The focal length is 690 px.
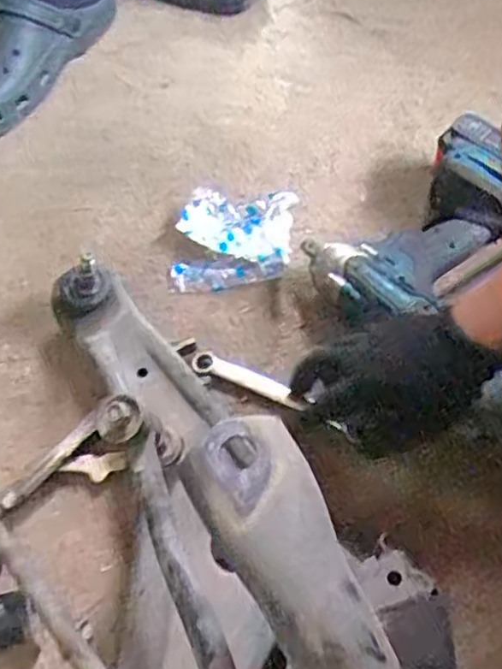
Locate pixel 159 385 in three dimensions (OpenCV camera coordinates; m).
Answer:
(-0.075, 0.042, 0.560)

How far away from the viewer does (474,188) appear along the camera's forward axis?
0.627 m

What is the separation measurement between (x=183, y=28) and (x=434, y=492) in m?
0.596

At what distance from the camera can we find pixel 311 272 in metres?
0.632

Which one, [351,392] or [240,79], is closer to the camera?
[351,392]

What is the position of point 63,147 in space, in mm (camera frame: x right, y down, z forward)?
(-202, -201, 733)

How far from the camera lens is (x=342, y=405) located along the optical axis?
56.5 cm

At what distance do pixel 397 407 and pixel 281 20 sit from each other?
0.512 m

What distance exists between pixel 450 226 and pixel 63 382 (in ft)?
1.225

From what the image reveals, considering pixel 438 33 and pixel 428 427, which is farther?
pixel 438 33

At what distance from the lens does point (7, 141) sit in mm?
735

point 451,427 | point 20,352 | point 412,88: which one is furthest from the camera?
point 412,88

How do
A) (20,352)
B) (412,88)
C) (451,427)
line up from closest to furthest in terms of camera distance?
1. (451,427)
2. (20,352)
3. (412,88)

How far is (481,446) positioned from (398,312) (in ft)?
0.408

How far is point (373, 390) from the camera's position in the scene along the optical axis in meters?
0.565

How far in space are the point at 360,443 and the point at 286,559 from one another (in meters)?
0.261

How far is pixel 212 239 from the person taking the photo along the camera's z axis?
0.664 meters

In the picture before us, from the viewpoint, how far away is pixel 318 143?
2.393 ft

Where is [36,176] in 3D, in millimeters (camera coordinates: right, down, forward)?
(-226, -166, 714)

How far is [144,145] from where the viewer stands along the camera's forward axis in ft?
2.427

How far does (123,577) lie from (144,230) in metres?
0.338

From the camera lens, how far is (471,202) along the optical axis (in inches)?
24.51

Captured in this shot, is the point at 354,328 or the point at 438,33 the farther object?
the point at 438,33
